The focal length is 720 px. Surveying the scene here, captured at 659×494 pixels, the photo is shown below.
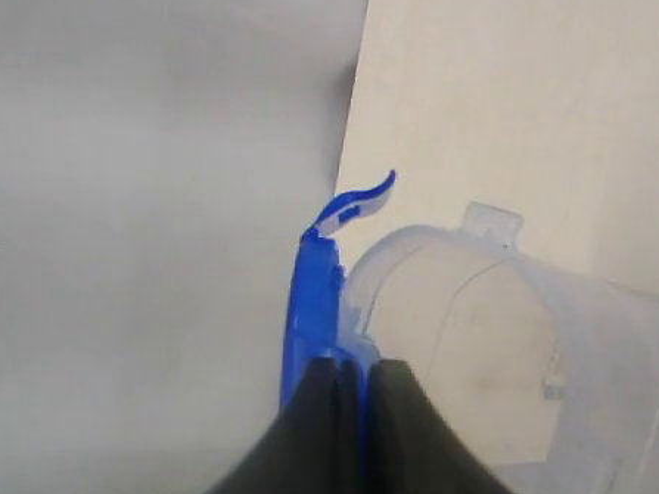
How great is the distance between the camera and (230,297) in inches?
17.34

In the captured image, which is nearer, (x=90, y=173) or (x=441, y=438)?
(x=441, y=438)

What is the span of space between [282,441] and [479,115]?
31.2 centimetres

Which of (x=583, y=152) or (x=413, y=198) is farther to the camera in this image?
(x=413, y=198)

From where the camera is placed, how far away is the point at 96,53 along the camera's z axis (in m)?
0.378

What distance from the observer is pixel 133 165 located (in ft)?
1.296

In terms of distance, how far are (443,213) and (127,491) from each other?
0.234 meters

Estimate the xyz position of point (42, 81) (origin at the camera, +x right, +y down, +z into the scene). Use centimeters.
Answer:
(-13.9, -8.0, 36.4)

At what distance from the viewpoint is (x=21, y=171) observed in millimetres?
363

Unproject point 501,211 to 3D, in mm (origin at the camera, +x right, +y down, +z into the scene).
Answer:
(87, -18, 362)

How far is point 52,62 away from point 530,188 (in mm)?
241

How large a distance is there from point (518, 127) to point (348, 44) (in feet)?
0.521

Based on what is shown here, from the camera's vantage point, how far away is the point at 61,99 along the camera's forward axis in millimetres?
370

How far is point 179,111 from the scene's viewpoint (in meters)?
0.407

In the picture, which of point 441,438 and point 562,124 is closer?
point 441,438

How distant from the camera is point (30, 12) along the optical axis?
35.8 cm

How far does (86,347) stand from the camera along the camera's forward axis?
39.0 cm
